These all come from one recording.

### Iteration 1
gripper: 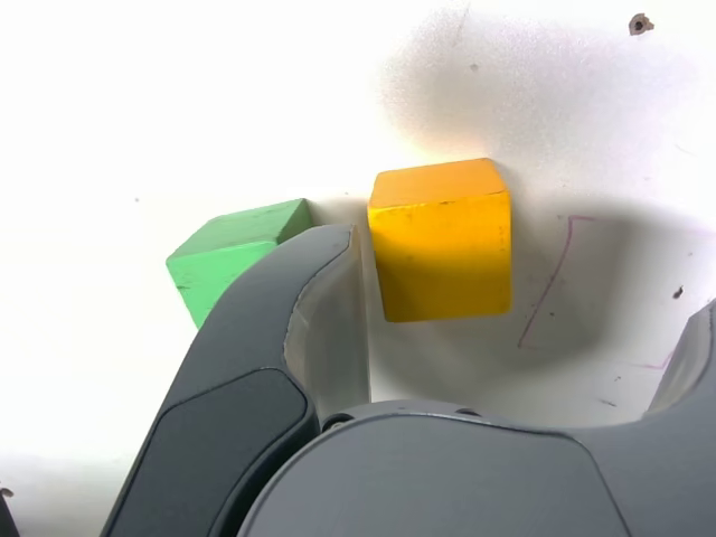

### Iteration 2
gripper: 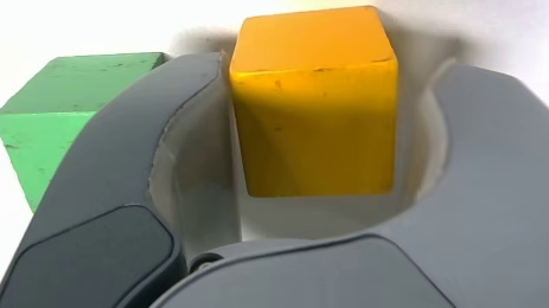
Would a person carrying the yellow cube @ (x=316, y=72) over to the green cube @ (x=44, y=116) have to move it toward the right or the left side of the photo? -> left
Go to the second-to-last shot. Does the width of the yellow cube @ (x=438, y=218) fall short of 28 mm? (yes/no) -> no
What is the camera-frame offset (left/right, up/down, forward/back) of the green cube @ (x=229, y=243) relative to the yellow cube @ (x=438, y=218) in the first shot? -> 64 mm to the left / 6 mm down / 15 mm forward
